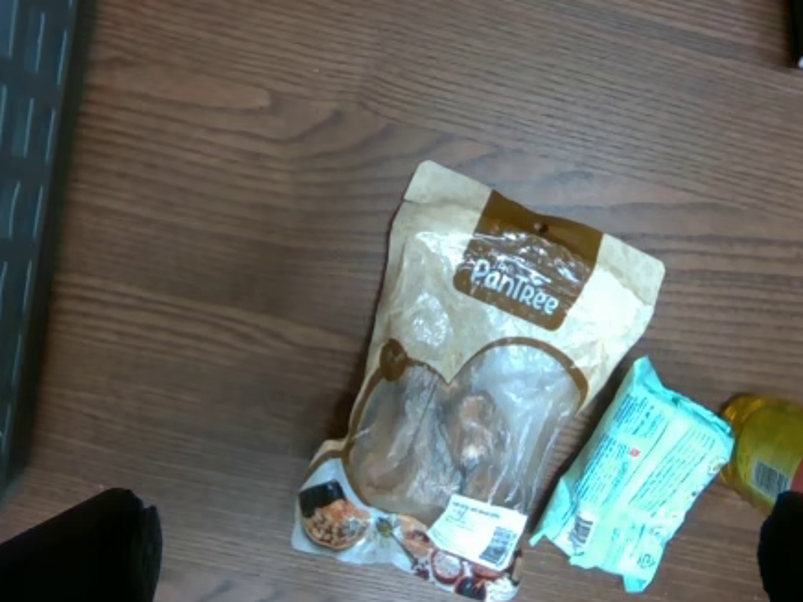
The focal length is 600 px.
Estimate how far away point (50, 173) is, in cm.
28.8
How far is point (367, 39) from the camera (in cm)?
33.1
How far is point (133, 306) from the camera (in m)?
0.337
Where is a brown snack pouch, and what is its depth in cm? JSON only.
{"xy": [520, 293], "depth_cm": 33.2}
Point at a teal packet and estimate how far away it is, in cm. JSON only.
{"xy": [654, 453], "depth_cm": 33.6}
